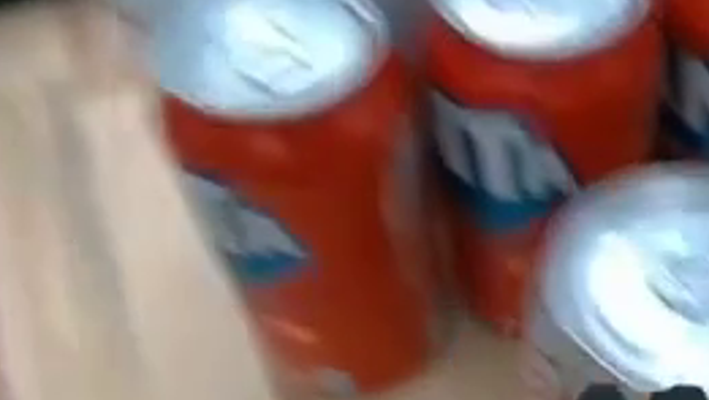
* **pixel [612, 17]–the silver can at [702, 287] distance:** 3 inches.
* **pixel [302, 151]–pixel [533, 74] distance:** 2 inches.
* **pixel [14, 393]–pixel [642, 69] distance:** 11 inches.
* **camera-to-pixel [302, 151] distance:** 9 inches.
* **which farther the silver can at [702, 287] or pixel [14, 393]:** Pixel [14, 393].
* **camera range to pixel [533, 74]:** 9 inches.
